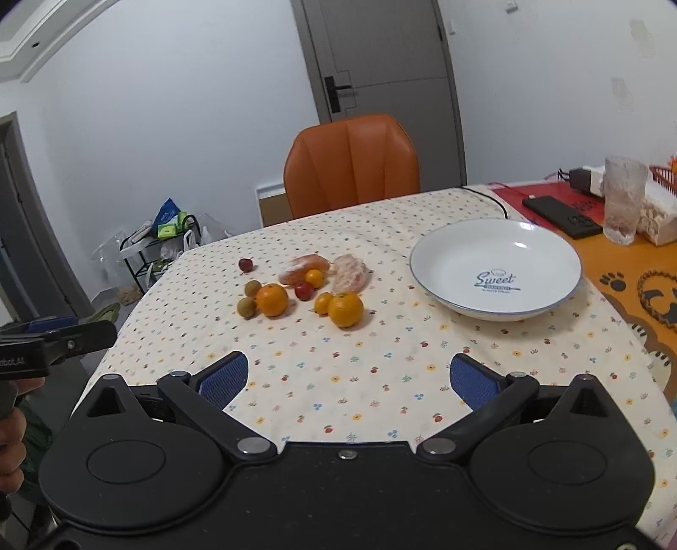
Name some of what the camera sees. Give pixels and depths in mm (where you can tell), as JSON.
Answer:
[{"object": "black phone", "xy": [563, 215], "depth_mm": 447}, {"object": "empty white bowl", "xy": [546, 250], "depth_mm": 345}, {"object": "red cherry tomato", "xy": [304, 291], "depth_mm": 406}, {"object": "dark red fruit", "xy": [246, 265], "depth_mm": 512}, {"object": "glass", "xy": [624, 199]}, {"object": "orange mat", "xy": [635, 292]}]

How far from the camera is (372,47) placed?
5.026 feet

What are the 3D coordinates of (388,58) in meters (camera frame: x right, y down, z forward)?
(0.245, -1.344, 1.572)

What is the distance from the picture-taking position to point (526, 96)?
0.978m

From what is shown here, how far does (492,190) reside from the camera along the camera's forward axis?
2.015 ft

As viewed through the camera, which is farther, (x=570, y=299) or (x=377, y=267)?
(x=377, y=267)

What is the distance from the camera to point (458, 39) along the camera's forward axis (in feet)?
4.422

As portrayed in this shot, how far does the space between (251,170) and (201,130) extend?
454 millimetres

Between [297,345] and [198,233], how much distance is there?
71.45 inches

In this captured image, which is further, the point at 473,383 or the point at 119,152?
the point at 119,152

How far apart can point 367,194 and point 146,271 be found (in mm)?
1814

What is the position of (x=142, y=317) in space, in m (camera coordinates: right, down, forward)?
(-0.358, 0.068, 0.465)

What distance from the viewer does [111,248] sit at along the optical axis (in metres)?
2.001

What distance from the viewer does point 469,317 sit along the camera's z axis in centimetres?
31.7

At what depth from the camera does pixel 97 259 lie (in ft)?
6.733

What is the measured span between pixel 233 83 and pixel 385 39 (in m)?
0.976

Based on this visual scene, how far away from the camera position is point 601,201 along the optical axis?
48.7 centimetres

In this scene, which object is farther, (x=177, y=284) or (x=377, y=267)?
(x=177, y=284)
